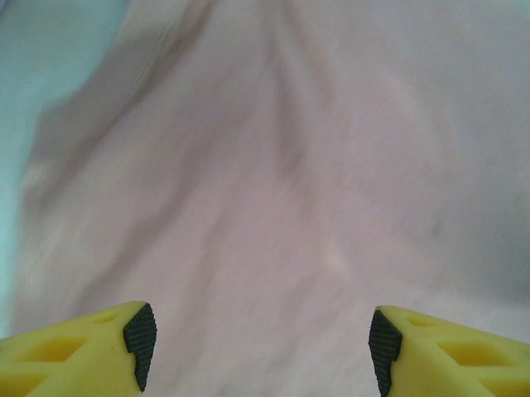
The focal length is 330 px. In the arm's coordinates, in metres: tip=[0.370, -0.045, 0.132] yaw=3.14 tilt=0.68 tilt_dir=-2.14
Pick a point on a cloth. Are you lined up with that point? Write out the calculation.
Cloth: pixel (267, 169)
Spot straight below the gripper: (185, 275)
Error right in the picture ≈ 0.054 m
Error up in the picture ≈ 0.070 m
Picture right, in the arm's axes = (cos(yaw), sin(yaw)) = (cos(3.14), sin(3.14)) = (-1.000, 0.002)
Picture up, in the arm's axes = (-sin(yaw), cos(yaw)) = (-0.002, -1.000)
Move = error right × picture right + error up × picture up = 0.054 × (-1.000, 0.002) + 0.070 × (-0.002, -1.000) = (-0.054, -0.070) m
Goal = tip + move = (0.370, -0.045) + (-0.054, -0.070) = (0.316, -0.115) m
Length of the move = √((-0.054)² + (-0.070)²) = 0.088 m
Lined up (within 0.02 m)? 0.088 ≥ 0.02, so no
